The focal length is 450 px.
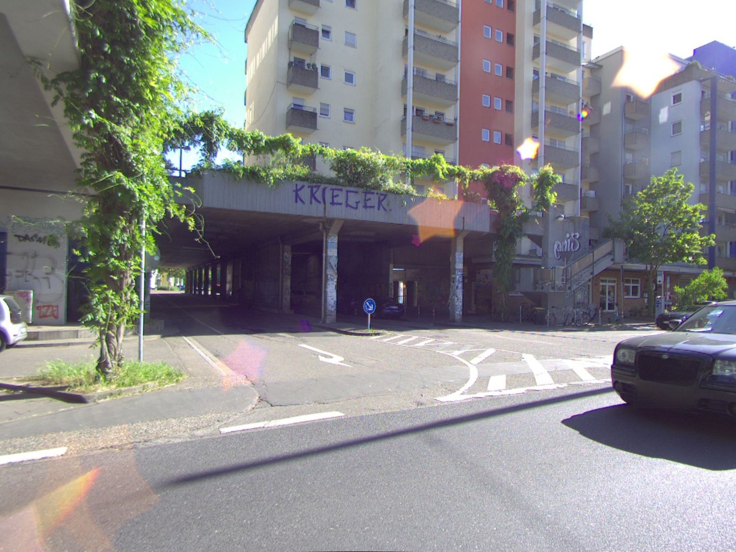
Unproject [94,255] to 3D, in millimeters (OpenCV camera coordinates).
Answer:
(-4247, -305, 6984)

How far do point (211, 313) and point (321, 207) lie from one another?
37.9 ft

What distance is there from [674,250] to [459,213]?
15109mm

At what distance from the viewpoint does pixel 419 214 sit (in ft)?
76.0

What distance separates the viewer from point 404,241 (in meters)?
30.2

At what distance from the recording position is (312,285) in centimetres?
4525

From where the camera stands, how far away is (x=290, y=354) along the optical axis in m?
11.0

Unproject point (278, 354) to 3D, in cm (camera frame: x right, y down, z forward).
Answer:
(-216, 182, 1086)

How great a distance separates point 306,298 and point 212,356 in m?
30.3

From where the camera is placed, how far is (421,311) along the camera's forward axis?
31126 millimetres

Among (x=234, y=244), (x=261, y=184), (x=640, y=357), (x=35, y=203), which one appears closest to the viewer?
(x=640, y=357)

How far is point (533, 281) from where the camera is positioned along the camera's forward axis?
25413 millimetres

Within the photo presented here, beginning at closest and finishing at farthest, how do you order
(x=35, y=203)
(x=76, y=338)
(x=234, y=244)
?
1. (x=76, y=338)
2. (x=35, y=203)
3. (x=234, y=244)

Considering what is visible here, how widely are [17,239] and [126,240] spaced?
10529mm

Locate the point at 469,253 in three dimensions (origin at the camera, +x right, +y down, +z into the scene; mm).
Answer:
(7156, -1514, 32027)

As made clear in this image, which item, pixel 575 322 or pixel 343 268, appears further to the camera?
pixel 343 268

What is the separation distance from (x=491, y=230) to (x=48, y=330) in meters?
22.8

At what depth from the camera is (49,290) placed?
49.4 feet

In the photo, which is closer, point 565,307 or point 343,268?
point 565,307

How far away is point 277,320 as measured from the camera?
74.9 ft

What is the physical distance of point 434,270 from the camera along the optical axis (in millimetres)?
36166

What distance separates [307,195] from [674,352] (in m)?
16.7
